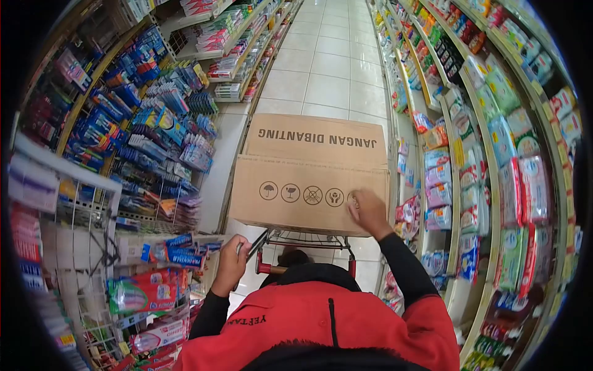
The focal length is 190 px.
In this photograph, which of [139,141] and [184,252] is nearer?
[184,252]

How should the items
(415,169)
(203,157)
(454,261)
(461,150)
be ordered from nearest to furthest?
(454,261) < (461,150) < (203,157) < (415,169)

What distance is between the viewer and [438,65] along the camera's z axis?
703mm

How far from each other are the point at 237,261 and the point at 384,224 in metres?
0.348

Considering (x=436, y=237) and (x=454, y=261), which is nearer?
(x=454, y=261)

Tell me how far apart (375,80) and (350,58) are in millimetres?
425

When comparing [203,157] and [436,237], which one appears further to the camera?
[203,157]

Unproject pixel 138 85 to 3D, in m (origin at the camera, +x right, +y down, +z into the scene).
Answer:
(-0.817, -0.494, 0.602)

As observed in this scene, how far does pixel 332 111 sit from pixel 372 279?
1.429 meters

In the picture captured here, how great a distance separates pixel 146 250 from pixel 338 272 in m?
0.536

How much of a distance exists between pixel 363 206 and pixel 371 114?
1471 millimetres

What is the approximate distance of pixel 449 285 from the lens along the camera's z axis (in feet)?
1.650

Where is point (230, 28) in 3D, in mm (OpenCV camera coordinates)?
(-382, -863, 749)

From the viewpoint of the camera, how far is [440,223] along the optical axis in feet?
2.381

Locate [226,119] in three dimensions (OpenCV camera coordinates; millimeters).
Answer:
(-584, -507, 1391)

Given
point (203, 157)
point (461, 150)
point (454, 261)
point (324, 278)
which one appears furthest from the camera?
point (203, 157)

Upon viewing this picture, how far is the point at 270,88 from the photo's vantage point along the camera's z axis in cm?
171.7

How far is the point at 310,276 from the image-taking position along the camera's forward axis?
42.7 cm

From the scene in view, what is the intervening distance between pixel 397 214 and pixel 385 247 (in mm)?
841

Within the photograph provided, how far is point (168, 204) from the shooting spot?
0.761 m

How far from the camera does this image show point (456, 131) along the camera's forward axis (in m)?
0.673

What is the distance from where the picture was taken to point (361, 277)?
1.275 meters

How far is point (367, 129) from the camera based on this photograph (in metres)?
0.637
